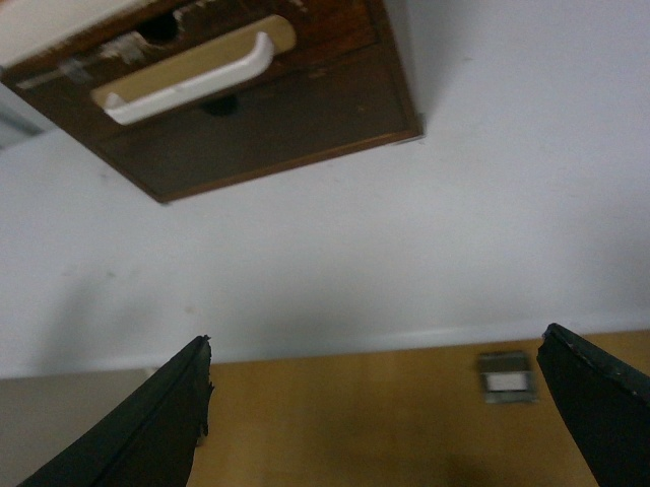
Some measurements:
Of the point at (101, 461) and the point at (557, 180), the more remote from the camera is the point at (557, 180).
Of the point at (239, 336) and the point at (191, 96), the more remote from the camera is the point at (239, 336).
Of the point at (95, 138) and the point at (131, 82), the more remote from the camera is the point at (95, 138).
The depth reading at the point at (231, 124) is 38.5 centimetres.
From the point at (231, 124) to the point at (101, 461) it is 36.1 centimetres.
